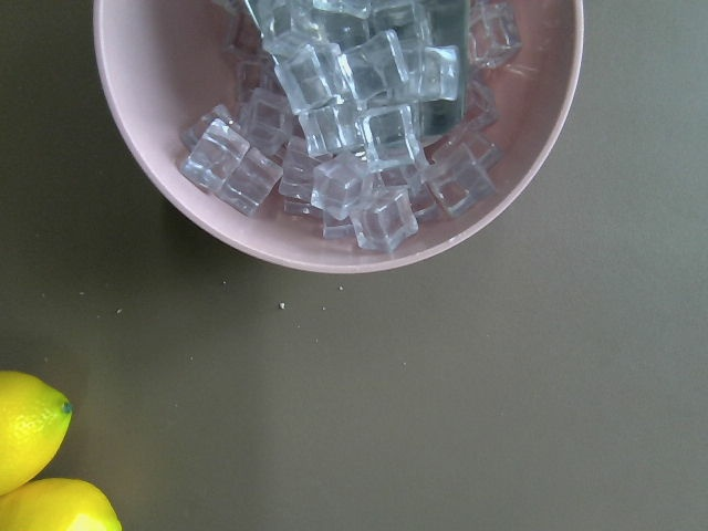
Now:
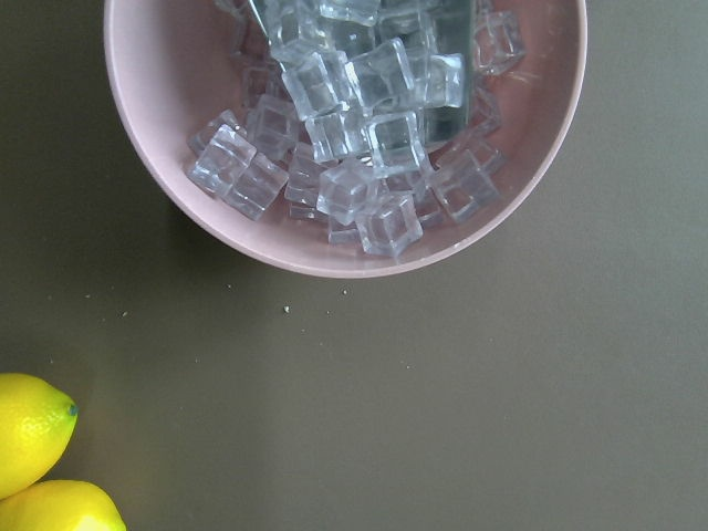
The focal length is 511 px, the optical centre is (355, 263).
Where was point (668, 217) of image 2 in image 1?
[666, 211]
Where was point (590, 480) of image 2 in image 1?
[588, 476]
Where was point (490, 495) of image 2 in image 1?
[488, 491]
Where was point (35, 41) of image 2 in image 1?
[27, 36]
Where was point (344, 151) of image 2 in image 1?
[338, 144]
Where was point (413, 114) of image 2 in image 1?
[407, 107]
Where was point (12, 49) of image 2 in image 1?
[3, 44]
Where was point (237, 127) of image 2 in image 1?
[230, 122]
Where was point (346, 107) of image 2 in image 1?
[340, 101]
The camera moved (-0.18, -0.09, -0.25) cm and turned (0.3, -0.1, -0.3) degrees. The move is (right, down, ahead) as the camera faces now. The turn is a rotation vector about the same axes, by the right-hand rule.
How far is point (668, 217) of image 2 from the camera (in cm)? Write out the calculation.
Match in image 1: (666, 211)
Lens distortion: small
With the camera's turn undone = (666, 211) rotated by (-0.3, 0.1, 0.3) degrees = (667, 215)
Shift in y = 215 - 217 = -2 px, too small to triangulate
Depth by eye ≈ 32.1 cm
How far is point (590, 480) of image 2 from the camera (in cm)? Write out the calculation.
Match in image 1: (588, 476)
Lens distortion: small
With the camera's turn undone = (588, 476) rotated by (-0.3, 0.1, 0.3) degrees = (588, 481)
Shift in x = 588 - 590 = -2 px, too small to triangulate
Depth by eye ≈ 33.4 cm
